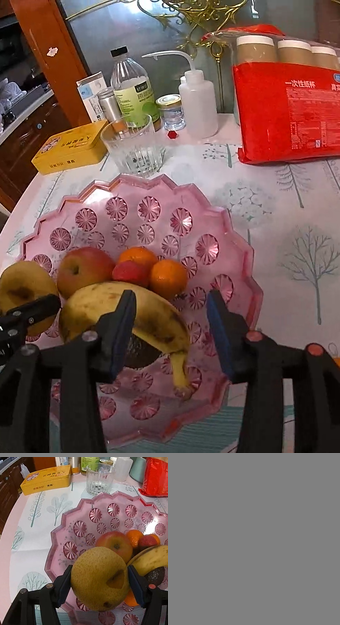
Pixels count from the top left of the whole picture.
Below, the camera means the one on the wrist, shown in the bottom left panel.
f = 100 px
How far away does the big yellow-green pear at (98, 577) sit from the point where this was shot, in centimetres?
8.1 centimetres.
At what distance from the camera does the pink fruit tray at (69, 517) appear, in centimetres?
16.0 centimetres.
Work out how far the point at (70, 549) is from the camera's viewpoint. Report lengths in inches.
6.2 inches.
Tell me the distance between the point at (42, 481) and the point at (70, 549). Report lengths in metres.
0.263 metres.
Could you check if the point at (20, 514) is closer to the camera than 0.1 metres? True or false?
False.
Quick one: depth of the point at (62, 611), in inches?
5.9 inches.
